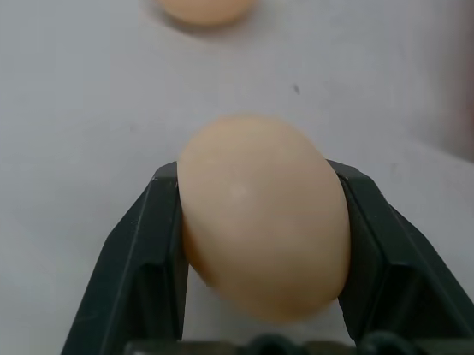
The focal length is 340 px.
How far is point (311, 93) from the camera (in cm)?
12.7
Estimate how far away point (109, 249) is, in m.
0.06
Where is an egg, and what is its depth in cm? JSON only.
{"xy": [263, 198], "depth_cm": 6.5}
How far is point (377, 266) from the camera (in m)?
0.06
